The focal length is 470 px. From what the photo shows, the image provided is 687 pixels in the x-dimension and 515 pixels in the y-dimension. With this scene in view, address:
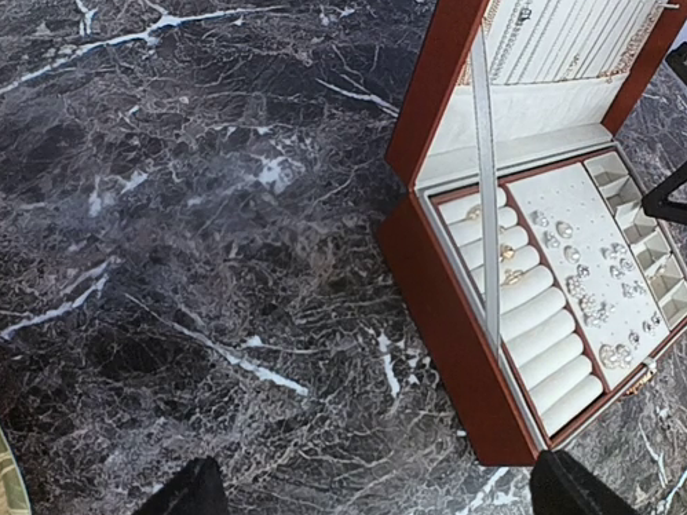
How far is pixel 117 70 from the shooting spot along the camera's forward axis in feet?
0.974

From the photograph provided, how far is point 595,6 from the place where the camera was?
0.231 meters

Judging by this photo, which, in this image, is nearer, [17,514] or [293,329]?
[17,514]

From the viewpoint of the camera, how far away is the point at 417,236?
10.62 inches

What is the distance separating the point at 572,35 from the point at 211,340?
28.2 cm

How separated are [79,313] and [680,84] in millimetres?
857

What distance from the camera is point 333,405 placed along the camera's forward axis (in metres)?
0.264

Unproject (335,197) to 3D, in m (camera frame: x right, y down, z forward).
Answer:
(-0.006, -0.040, 0.314)

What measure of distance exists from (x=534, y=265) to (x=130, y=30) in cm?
33.7

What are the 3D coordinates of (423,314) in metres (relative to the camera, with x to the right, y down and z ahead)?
(0.049, 0.035, 0.286)

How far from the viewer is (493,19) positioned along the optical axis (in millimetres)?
207

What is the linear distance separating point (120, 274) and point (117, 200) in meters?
0.048

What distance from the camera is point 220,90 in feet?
1.042

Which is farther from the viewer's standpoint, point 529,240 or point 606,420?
point 606,420

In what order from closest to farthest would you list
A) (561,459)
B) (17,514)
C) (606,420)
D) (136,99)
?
1. (561,459)
2. (17,514)
3. (136,99)
4. (606,420)

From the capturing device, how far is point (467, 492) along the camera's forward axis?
0.266m

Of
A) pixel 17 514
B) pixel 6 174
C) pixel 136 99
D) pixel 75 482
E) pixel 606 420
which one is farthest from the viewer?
pixel 606 420

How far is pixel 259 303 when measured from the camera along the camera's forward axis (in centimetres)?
27.2

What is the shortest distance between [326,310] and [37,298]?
0.172 m

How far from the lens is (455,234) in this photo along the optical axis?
25.9 cm

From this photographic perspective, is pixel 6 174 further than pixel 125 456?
Yes

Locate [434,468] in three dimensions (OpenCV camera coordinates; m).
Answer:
(0.054, 0.130, 0.266)

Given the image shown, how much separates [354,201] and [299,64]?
12.6 cm
